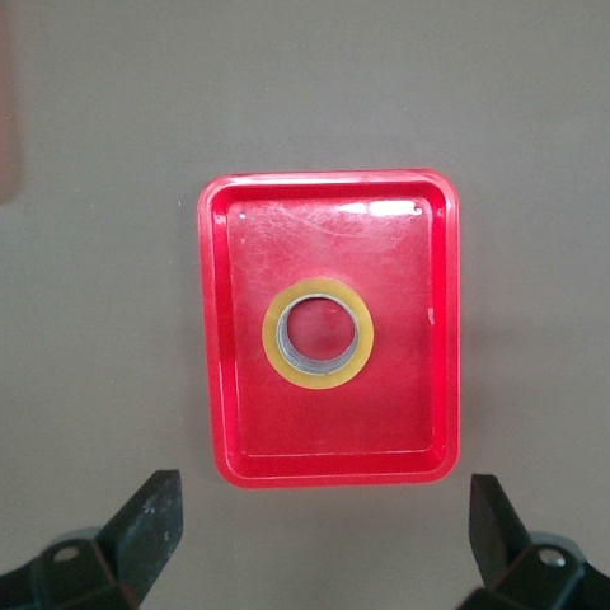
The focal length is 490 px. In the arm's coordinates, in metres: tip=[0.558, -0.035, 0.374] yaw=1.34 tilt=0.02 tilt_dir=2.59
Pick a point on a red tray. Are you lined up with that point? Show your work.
Red tray: at (327, 267)
Where the gripper would land: (347, 329)
Error right in the picture ≈ -0.021 m
Error up in the picture ≈ 0.068 m
Picture right, in the arm's axes = (cos(yaw), sin(yaw)) = (cos(1.34), sin(1.34)) = (0.229, 0.973)
Picture up, in the arm's axes = (-sin(yaw), cos(yaw)) = (-0.973, 0.229)
Move = error right * picture right + error up * picture up = -0.021 * (0.229, 0.973) + 0.068 * (-0.973, 0.229) = (-0.071, -0.005) m
New position = tip + move = (0.558, -0.035) + (-0.071, -0.005) = (0.487, -0.040) m
Length of the move = sqrt((-0.071)^2 + (-0.005)^2) = 0.071 m
Lined up (within 0.02 m)? 0.071 >= 0.02, so no
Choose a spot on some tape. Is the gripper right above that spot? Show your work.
Tape: at (310, 374)
Where the gripper would land: (347, 329)
Error right in the picture ≈ -0.037 m
Error up in the picture ≈ -0.039 m
Picture right, in the arm's axes = (cos(yaw), sin(yaw)) = (cos(1.34), sin(1.34)) = (0.229, 0.973)
Picture up, in the arm's axes = (-sin(yaw), cos(yaw)) = (-0.973, 0.229)
Move = error right * picture right + error up * picture up = -0.037 * (0.229, 0.973) + (-0.039) * (-0.973, 0.229) = (0.029, -0.045) m
New position = tip + move = (0.558, -0.035) + (0.029, -0.045) = (0.587, -0.080) m
Length of the move = sqrt(0.029^2 + (-0.045)^2) = 0.054 m
Lined up (within 0.02 m)? 0.054 >= 0.02, so no
